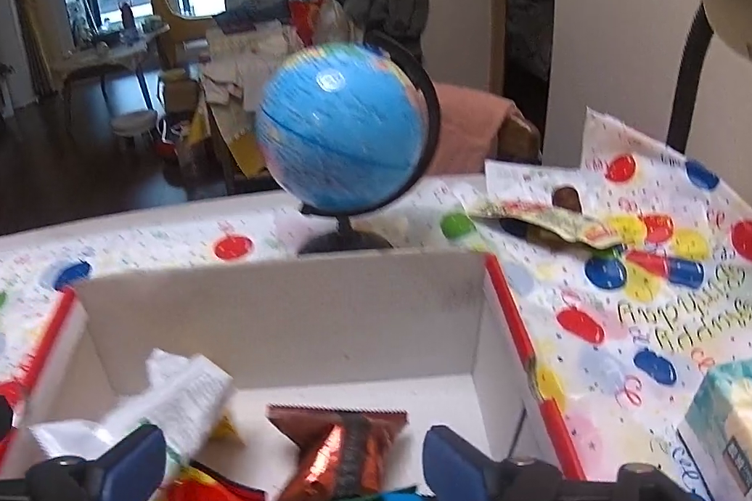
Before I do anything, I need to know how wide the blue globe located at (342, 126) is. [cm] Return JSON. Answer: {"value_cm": 13.1}
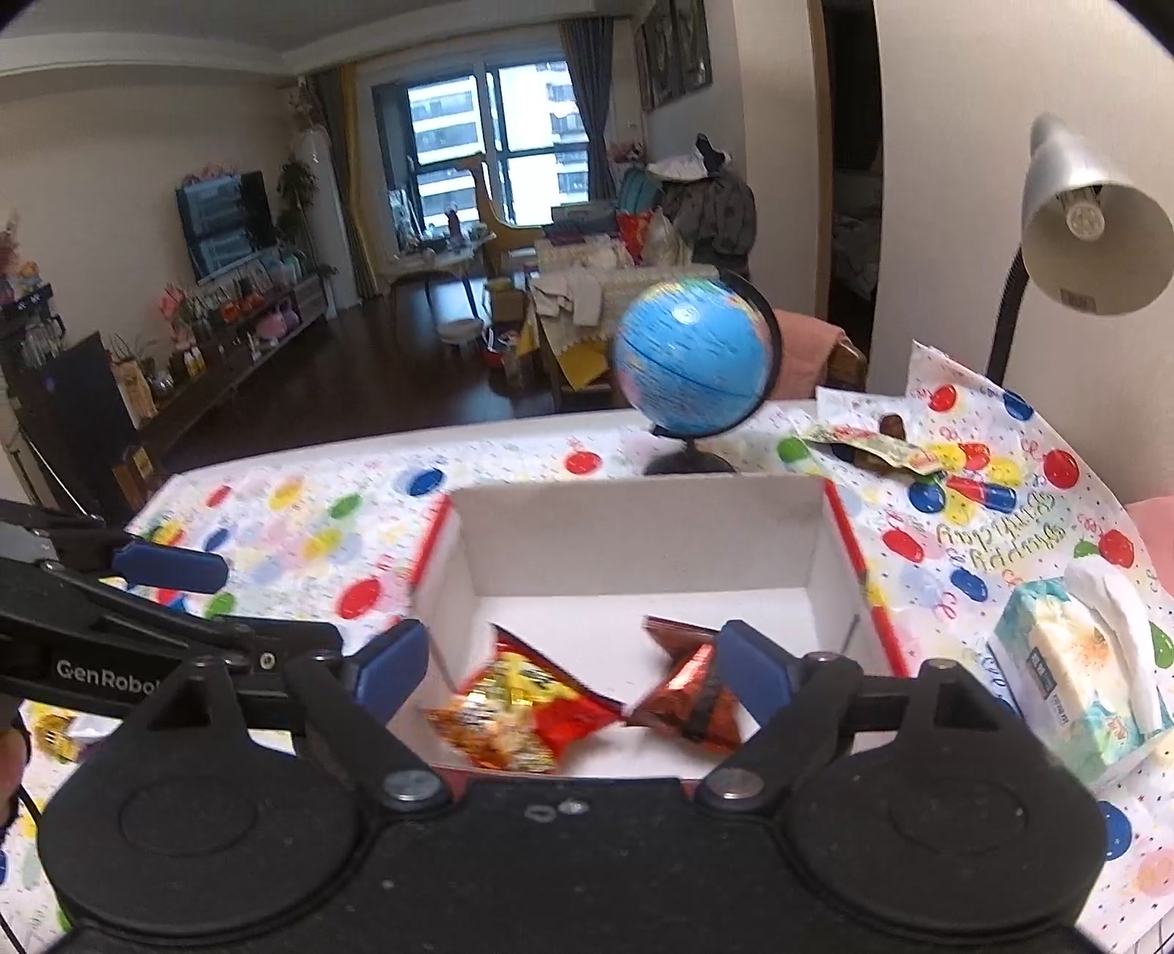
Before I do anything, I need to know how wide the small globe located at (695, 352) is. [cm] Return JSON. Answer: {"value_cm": 13.8}
